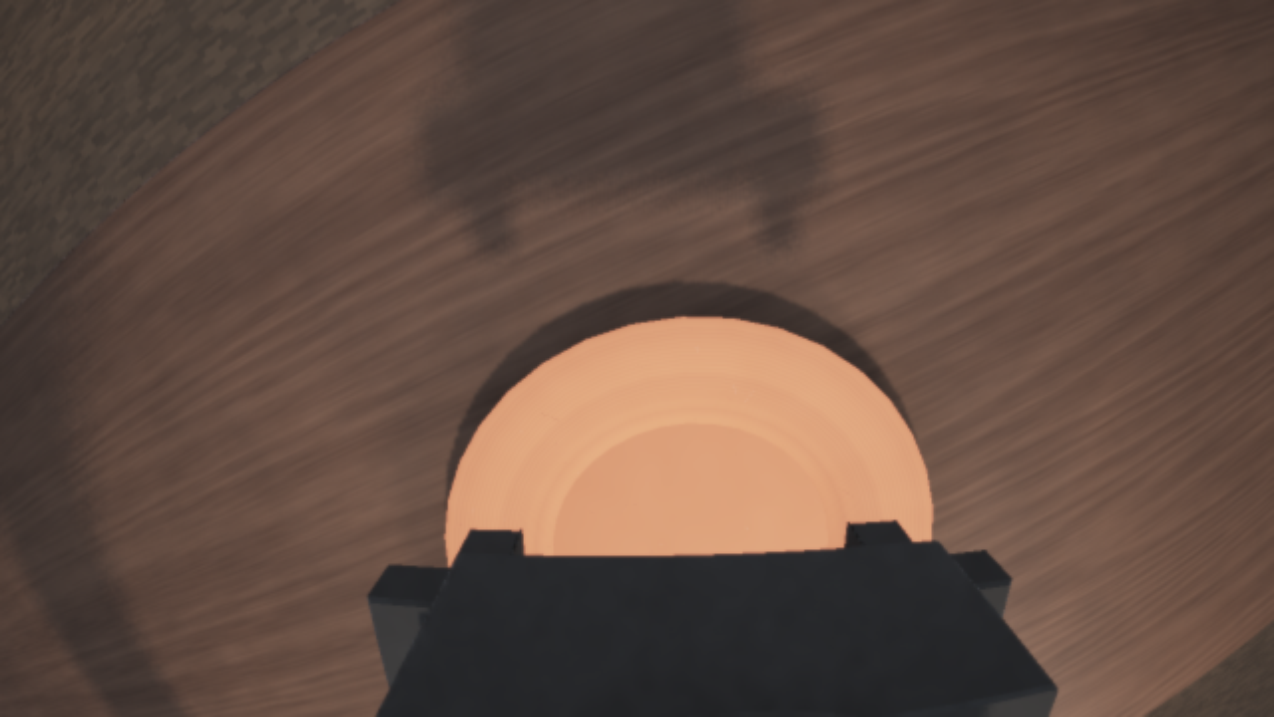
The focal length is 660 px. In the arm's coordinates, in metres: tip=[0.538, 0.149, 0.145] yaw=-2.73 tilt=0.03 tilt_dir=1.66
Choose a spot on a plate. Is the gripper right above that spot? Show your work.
Plate: at (689, 449)
Going straight down, the gripper lands at: (674, 427)
Offset right in the image: about 0.006 m
Offset up in the image: about -0.009 m
Image right, in the arm's axes = (cos(yaw), sin(yaw)) = (cos(-2.73), sin(-2.73)) = (-0.916, -0.400)
Image up, in the arm's axes = (-sin(yaw), cos(yaw)) = (0.400, -0.916)
Move = offset right * image right + offset up * image up = 0.006 * (-0.916, -0.400) + (-0.009) * (0.400, -0.916) = (-0.009, 0.006) m
Goal = tip + move = (0.538, 0.149) + (-0.009, 0.006) = (0.529, 0.155) m
Distance to move = sqrt((-0.009)^2 + 0.006^2) = 0.011 m
Lined up (within 0.02 m)? 0.011 < 0.02, so yes
